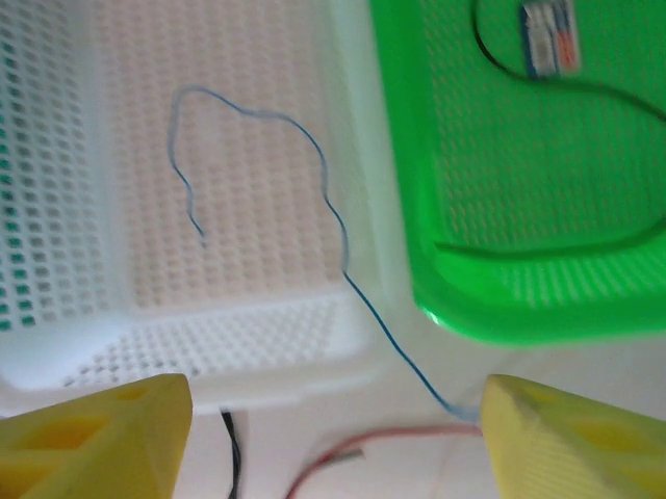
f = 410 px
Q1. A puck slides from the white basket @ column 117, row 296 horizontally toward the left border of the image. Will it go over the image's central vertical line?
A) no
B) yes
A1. A

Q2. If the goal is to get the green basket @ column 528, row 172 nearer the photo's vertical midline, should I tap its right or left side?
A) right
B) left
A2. A

